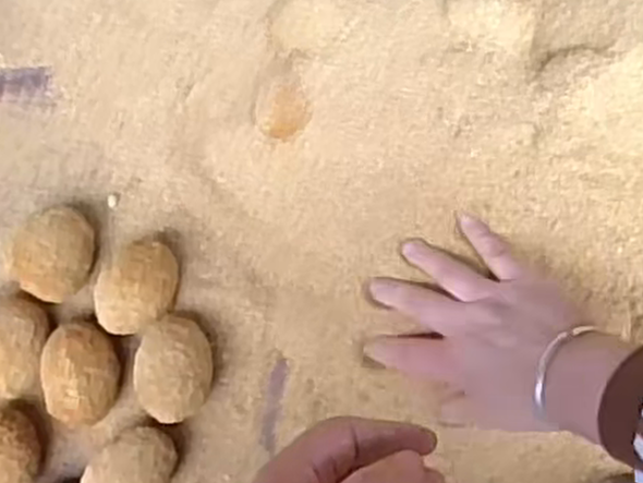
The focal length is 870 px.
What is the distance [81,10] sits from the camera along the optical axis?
630mm

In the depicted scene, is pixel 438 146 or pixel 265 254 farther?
pixel 265 254

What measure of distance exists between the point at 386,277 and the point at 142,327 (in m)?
0.16

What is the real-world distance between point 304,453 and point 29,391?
0.28 meters

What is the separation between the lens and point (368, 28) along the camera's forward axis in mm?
556

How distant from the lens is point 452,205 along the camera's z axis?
1.781 ft

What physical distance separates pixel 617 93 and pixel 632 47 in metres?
0.03

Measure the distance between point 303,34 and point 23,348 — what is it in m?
0.27

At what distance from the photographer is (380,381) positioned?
1.881 feet

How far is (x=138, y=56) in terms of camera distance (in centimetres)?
62.0

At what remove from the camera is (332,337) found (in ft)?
1.90

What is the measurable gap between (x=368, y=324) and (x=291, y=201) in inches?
3.87

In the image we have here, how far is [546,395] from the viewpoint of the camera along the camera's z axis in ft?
1.53

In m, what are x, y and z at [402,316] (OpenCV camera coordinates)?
(0.053, 0.048, 0.562)

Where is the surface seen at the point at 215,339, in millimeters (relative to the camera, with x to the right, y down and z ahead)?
(-71, 66, 591)

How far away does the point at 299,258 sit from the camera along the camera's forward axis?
595 mm

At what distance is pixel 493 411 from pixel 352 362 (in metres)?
0.10

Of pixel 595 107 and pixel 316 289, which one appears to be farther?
pixel 316 289

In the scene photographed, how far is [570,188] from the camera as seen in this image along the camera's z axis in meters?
0.53

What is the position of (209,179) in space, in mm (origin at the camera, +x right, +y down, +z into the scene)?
(-77, -43, 605)
